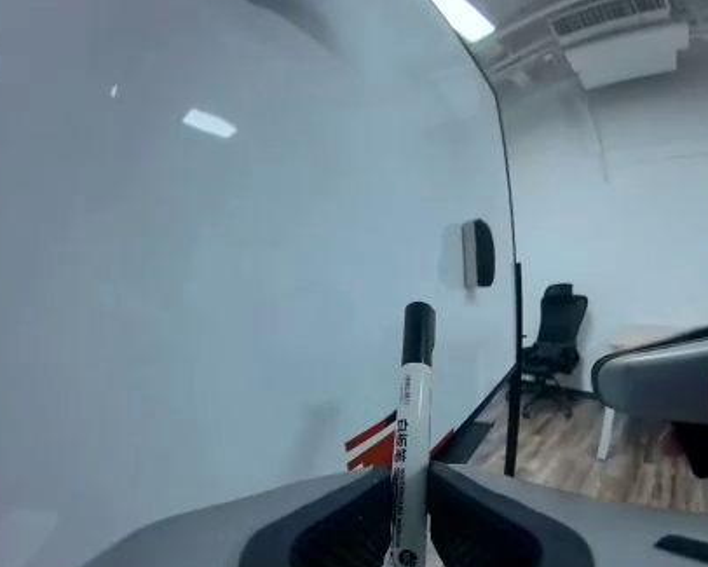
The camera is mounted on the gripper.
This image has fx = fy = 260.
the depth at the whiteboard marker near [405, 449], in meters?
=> Approximately 0.097 m.
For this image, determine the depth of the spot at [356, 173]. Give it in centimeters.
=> Roughly 25.5 cm from the viewpoint.
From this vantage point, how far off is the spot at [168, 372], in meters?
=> It's about 0.134 m away.
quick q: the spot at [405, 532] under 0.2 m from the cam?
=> Yes
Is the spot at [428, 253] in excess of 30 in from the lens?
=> No
